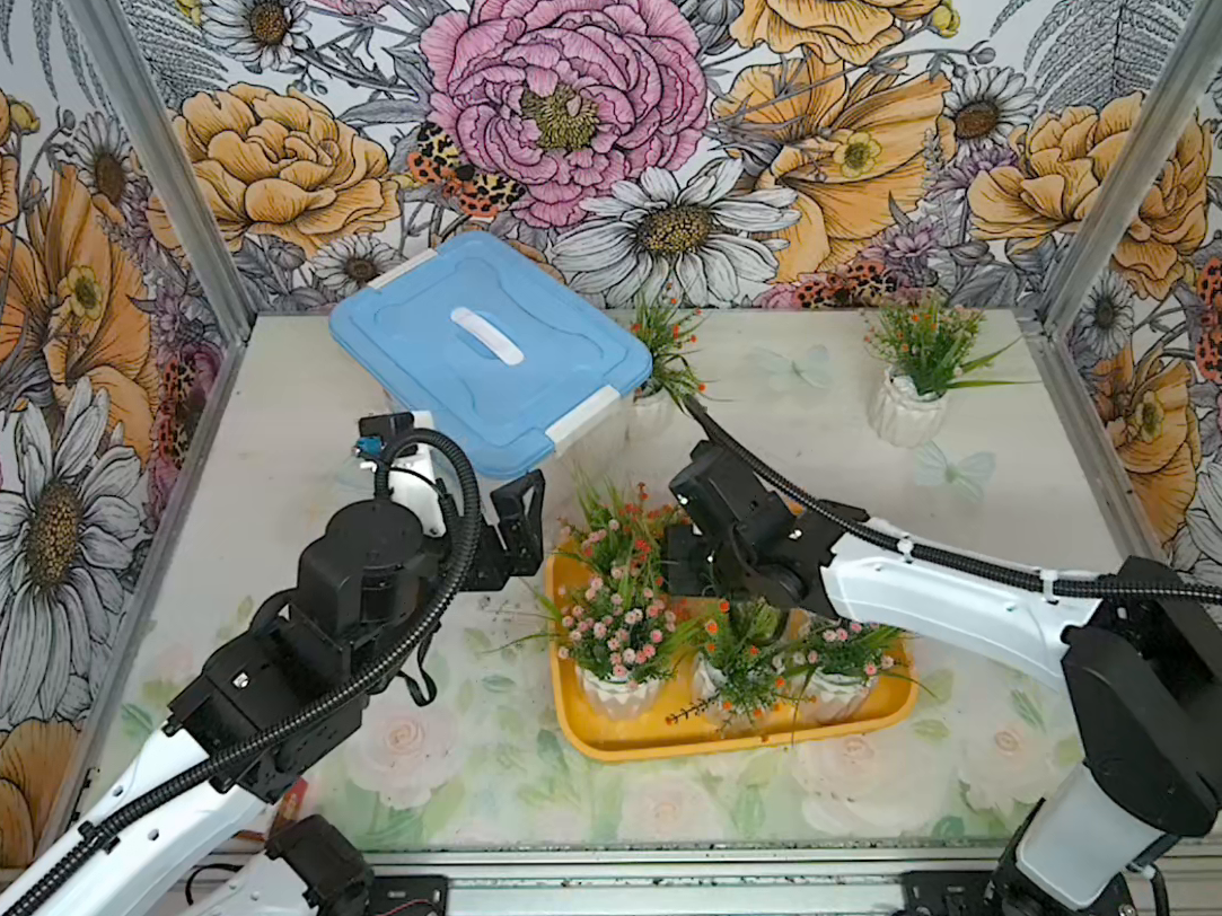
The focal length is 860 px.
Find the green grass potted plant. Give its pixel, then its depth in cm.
(924, 341), 104.8 cm
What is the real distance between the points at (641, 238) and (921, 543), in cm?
71.1
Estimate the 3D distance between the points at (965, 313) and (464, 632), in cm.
68.2
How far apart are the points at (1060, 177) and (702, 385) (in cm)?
55.9
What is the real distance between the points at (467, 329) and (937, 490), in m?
0.603
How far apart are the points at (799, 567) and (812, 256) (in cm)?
67.9
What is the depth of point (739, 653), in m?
0.764
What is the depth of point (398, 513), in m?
0.527
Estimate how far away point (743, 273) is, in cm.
123.8
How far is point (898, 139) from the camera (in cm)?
106.6
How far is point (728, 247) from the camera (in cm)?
120.4
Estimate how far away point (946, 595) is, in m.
0.543
